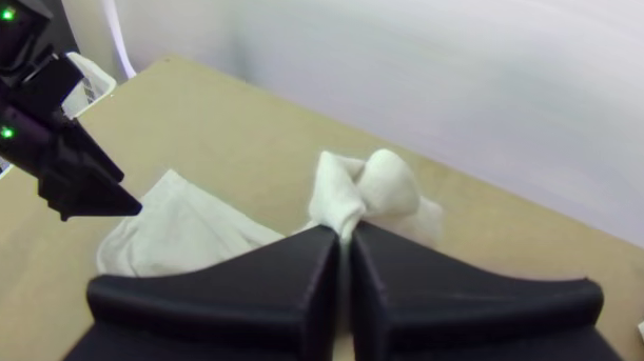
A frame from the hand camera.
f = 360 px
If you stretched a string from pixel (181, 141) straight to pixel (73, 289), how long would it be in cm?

roughly 27.0 cm

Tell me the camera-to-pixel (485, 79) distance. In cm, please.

roughly 41.8 cm

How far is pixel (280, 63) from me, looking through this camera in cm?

roughly 63.2 cm

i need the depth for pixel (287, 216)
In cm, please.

roughly 41.1 cm

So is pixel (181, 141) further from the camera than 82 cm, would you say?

no

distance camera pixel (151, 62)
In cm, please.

roughly 93.5 cm

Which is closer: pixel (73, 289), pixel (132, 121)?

pixel (73, 289)

